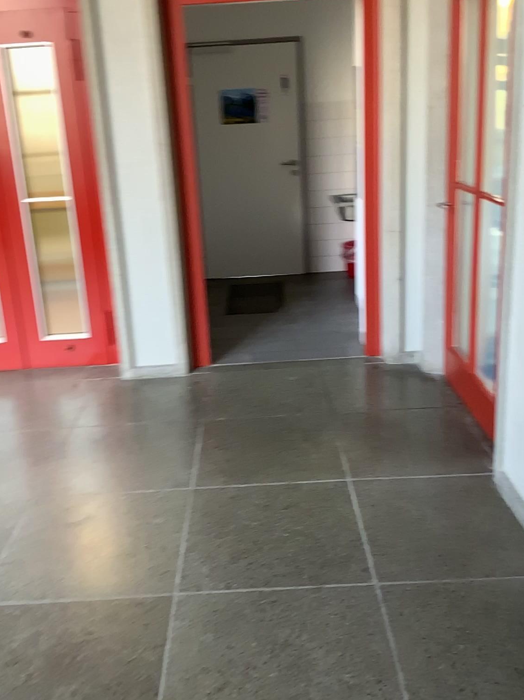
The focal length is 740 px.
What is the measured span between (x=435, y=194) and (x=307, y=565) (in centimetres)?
205

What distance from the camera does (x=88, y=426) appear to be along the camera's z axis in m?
3.83

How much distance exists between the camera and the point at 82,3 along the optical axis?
3.77 meters

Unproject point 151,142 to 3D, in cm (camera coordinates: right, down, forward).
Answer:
(-61, -114, 400)

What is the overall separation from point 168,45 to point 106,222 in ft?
3.48

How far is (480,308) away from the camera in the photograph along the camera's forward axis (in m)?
3.31

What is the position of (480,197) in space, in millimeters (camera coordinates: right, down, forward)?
(947, -659, 3181)

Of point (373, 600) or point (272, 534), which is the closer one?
point (373, 600)

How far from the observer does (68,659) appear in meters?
2.26

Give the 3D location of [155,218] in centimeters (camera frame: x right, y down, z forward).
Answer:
(-61, -75, 414)

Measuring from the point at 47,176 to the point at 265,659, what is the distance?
313 centimetres

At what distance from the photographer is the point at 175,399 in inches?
163

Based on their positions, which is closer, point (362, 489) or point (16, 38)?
point (362, 489)

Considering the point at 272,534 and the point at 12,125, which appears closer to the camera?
the point at 272,534

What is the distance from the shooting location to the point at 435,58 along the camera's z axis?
11.5ft

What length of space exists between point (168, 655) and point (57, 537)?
2.71 ft

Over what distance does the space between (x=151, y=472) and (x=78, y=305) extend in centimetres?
164

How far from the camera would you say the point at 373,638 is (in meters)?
2.28

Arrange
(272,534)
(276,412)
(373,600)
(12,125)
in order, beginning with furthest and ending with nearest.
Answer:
(12,125) → (276,412) → (272,534) → (373,600)

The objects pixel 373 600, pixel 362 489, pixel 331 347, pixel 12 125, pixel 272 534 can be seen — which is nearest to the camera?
pixel 373 600

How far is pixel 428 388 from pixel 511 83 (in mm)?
1938

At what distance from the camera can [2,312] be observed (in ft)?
14.9

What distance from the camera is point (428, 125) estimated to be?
375cm
